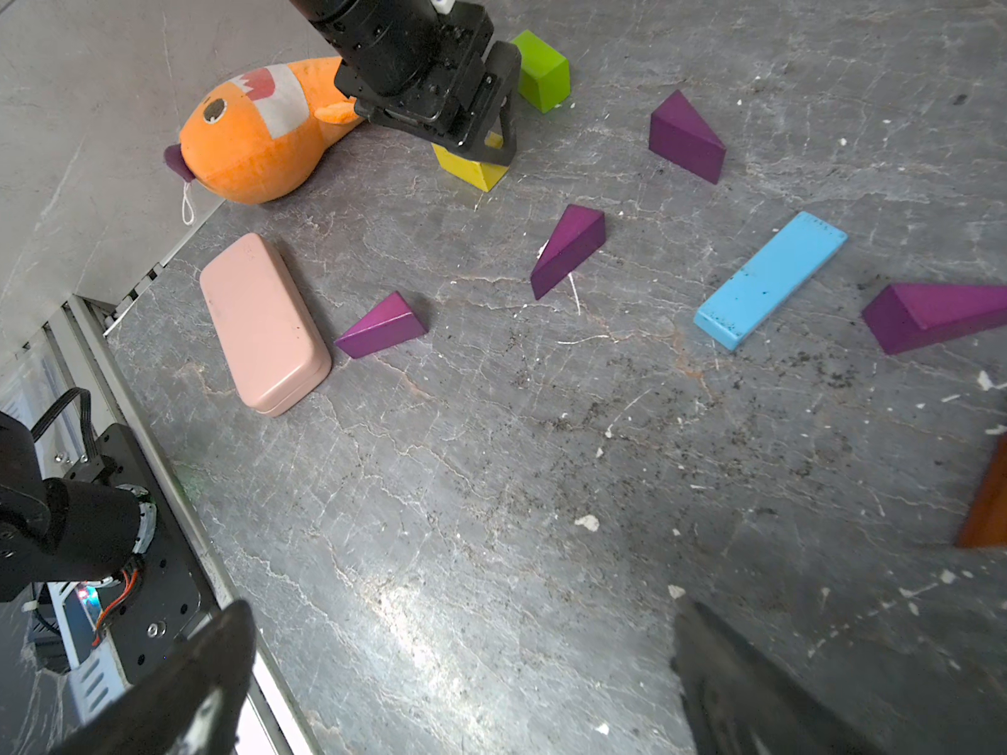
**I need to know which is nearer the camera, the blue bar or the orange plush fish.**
The blue bar

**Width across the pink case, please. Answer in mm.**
~74 millimetres

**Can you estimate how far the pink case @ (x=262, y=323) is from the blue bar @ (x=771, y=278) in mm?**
~353 millimetres

